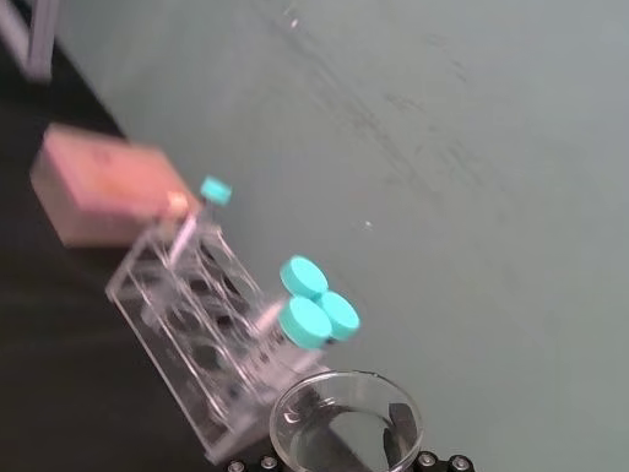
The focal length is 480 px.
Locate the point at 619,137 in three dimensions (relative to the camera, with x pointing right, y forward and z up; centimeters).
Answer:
(34.7, 55.3, 11.2)

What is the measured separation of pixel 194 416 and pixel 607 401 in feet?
1.60

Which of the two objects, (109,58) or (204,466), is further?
(109,58)

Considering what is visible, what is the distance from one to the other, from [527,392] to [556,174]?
27.5cm

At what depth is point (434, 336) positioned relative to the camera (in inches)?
26.39

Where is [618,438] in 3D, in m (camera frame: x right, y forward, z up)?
(0.354, 0.555, -0.236)

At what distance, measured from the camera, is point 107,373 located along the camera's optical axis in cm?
33.0

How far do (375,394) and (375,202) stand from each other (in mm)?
581

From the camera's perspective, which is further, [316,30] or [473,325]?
[316,30]

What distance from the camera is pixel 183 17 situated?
3.065 ft

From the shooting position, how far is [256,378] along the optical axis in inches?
12.31

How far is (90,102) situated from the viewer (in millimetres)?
590

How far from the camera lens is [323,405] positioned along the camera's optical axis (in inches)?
5.86

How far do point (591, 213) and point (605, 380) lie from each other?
19.7cm

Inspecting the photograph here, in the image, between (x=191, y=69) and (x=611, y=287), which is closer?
(x=611, y=287)

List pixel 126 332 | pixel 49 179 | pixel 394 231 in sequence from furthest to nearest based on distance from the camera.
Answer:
pixel 394 231
pixel 49 179
pixel 126 332

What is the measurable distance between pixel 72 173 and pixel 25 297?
106 millimetres

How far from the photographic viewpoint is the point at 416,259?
0.68 m

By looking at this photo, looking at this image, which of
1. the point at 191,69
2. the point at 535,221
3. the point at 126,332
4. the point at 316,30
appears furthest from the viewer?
the point at 191,69

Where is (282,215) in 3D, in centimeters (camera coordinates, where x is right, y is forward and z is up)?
(-5.3, 80.7, 3.4)

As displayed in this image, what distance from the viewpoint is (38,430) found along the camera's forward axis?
10.93 inches

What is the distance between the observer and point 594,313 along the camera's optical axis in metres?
0.57

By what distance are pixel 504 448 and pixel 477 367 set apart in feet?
0.35
